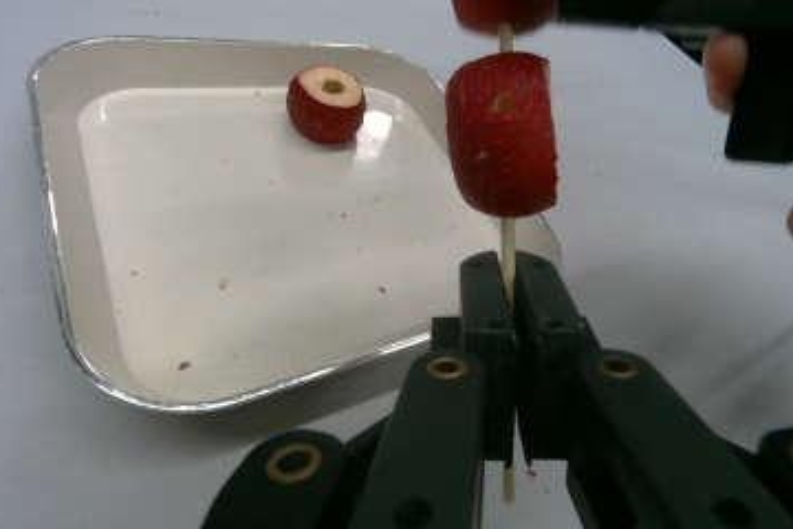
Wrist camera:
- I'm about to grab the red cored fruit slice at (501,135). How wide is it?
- About 2 cm across.
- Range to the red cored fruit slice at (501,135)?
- That's 8 cm.
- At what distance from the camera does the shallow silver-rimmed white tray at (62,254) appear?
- I'd say 12 cm.
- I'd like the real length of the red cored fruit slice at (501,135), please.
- close to 3 cm
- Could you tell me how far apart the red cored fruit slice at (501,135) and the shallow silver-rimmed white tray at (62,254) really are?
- Around 11 cm, point to point.
